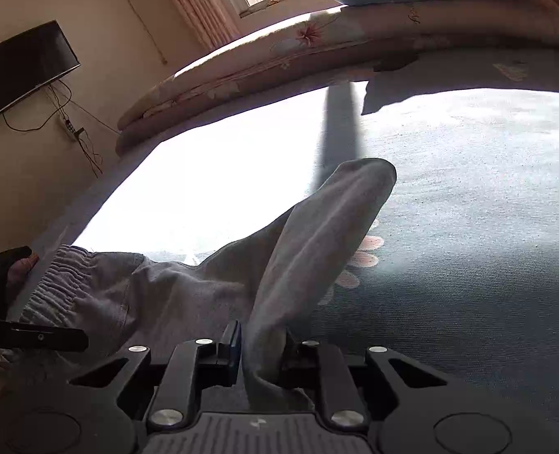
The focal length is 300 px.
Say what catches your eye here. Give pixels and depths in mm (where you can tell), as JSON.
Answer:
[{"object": "trouser leg", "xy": [318, 238], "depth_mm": 147}, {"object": "television", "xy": [22, 65]}]

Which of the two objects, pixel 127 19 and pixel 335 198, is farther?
pixel 127 19

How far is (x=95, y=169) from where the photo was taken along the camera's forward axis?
1658 millimetres

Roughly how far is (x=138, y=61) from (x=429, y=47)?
84.68 inches

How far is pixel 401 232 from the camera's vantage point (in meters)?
0.25

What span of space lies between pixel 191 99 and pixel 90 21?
1.54 m

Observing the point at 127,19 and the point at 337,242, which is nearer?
the point at 337,242

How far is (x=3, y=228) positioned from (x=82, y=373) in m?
1.73

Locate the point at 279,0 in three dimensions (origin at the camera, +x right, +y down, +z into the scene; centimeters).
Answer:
(4.1, -183.3, 198.0)

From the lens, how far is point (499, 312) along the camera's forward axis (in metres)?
0.16

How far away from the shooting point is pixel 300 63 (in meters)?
0.88

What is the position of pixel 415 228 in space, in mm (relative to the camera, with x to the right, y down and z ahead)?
(116, -1, 244)

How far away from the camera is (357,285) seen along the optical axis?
0.732ft

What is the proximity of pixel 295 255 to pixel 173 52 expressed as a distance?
2760 millimetres

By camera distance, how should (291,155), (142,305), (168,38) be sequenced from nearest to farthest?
(142,305)
(291,155)
(168,38)

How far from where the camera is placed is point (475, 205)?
0.765 feet

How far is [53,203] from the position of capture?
4.583 feet

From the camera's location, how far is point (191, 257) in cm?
34.4
